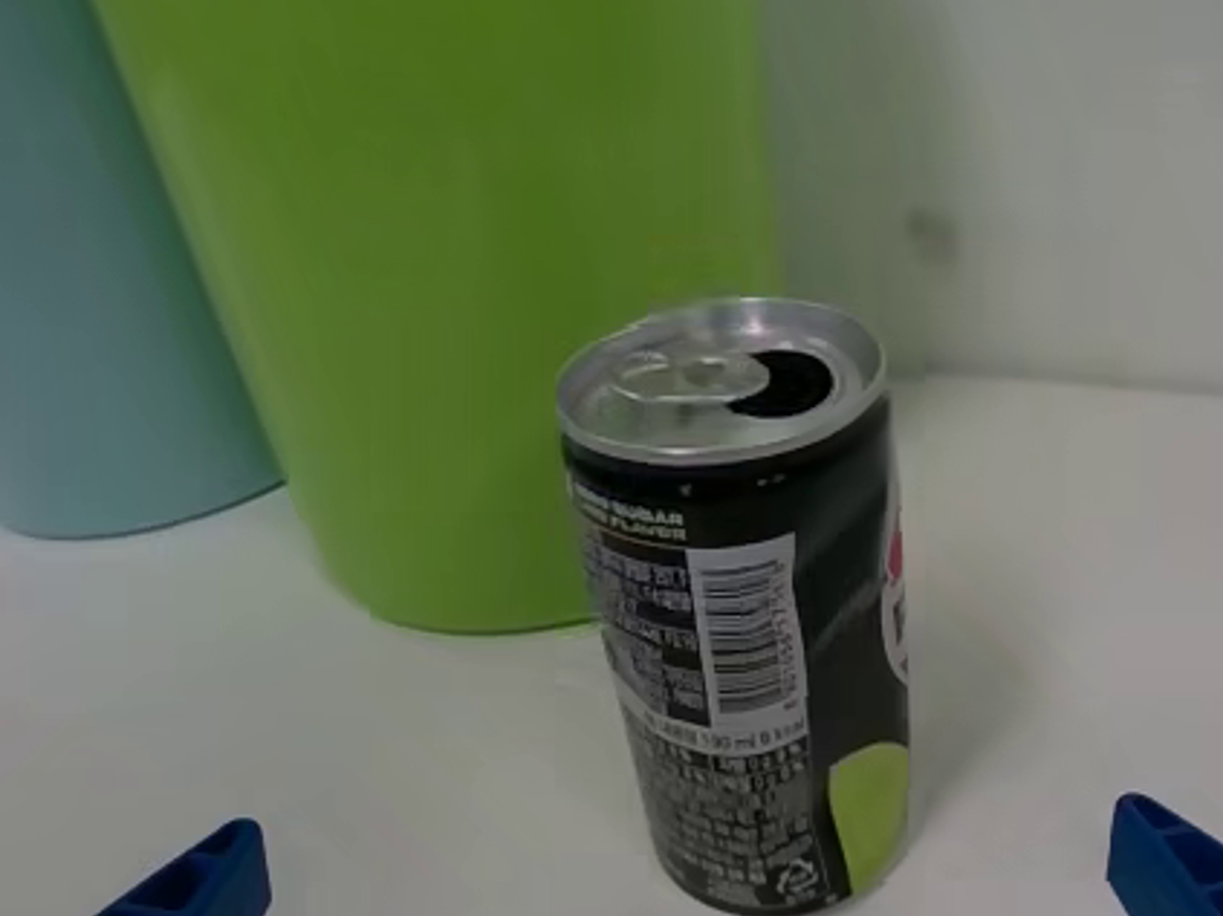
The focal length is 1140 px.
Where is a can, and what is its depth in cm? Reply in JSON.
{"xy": [738, 515], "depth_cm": 16.0}
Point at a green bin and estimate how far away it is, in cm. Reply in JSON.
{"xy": [435, 7], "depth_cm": 21.6}
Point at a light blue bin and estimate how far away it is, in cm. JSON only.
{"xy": [114, 379], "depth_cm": 34.4}
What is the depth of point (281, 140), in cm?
23.1
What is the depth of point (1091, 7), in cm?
30.9
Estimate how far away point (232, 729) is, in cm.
28.0
